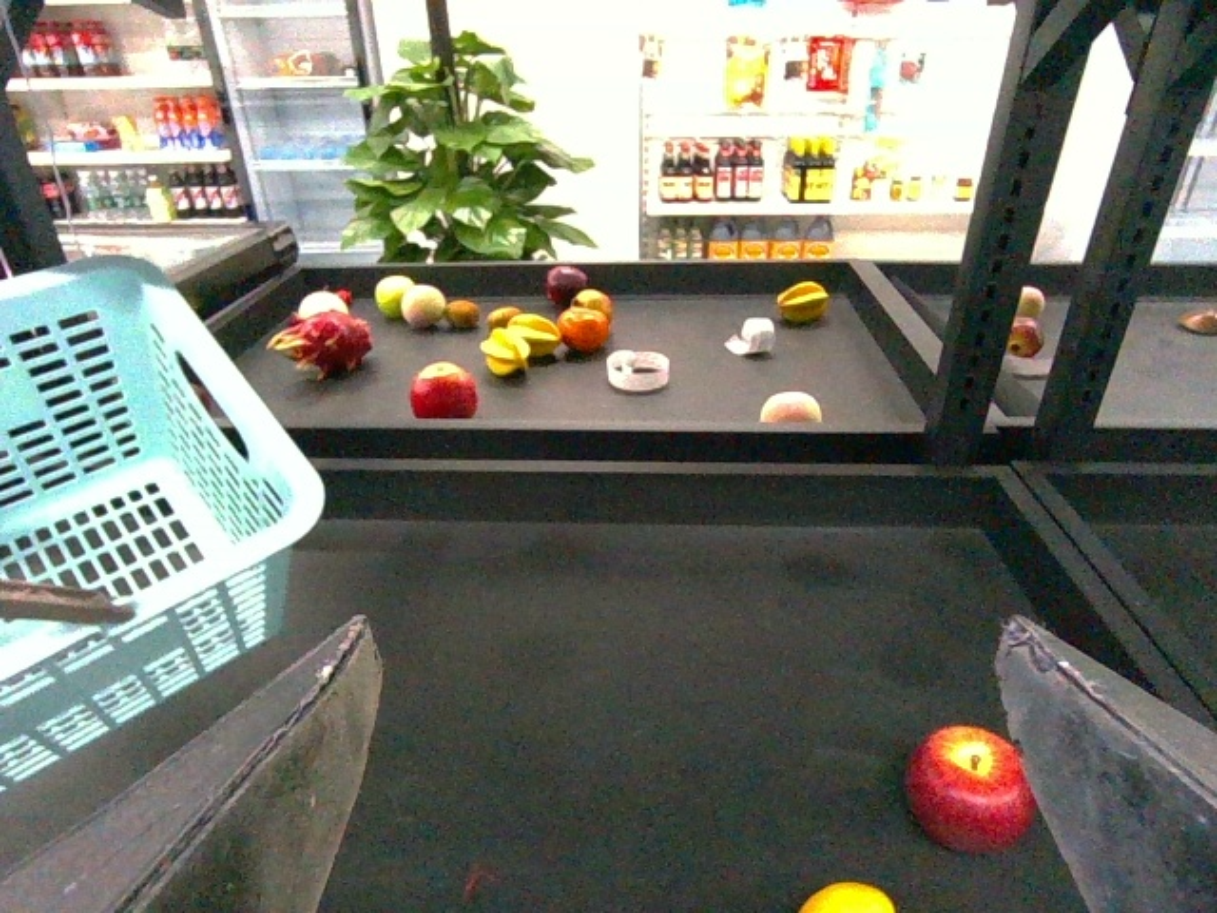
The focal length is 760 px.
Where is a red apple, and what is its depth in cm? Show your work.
Position in the image: (970, 784)
Opposite edges: (970, 725), (970, 853)
Size in the image = 853 − 725 = 128 px
True size ≈ 8.1 cm
Distance = focal length × true size / size in the image = 760 × 8.1 / 128 = 48.1 cm
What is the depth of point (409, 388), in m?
1.173
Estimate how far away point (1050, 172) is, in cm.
68.6
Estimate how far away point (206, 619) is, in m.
0.417
